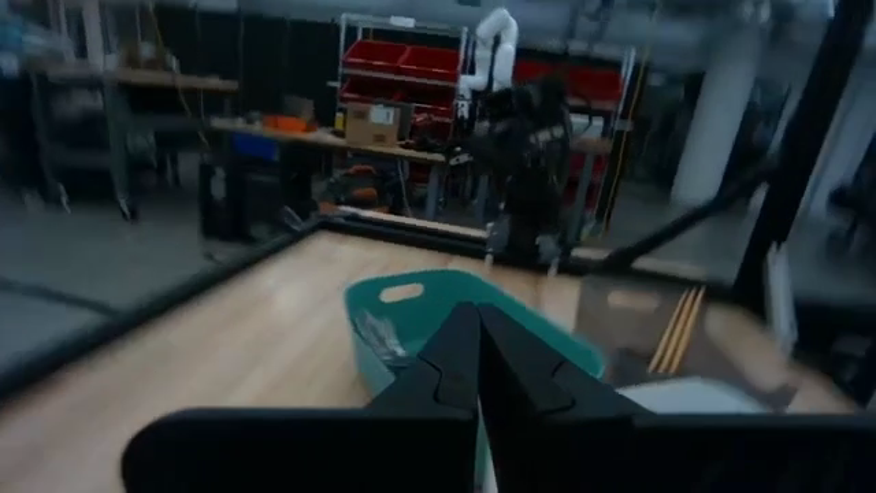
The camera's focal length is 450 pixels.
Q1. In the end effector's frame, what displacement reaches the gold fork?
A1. right 217 millimeters, down 177 millimeters, forward 279 millimeters

